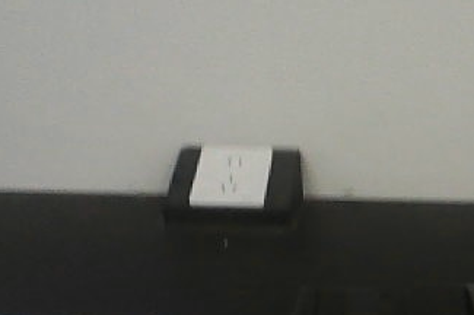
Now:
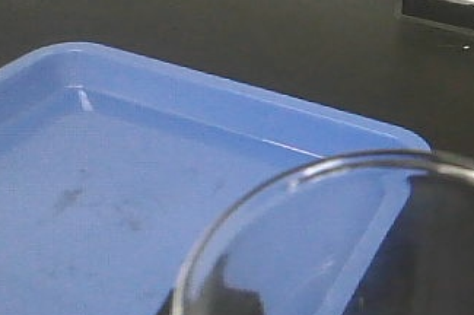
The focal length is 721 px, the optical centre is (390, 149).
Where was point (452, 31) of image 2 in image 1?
[212, 232]
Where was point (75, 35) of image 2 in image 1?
out of view
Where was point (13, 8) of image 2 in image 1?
out of view
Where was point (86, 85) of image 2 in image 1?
out of view
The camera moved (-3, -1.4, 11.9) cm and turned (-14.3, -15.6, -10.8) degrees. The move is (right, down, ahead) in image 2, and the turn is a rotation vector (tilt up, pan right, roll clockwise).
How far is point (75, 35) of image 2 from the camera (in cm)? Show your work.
Same point in image 1: out of view, so can't triangulate
Depth ≈ 65.1 cm
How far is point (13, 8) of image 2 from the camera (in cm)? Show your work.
Same point in image 1: out of view, so can't triangulate
Depth ≈ 69.2 cm
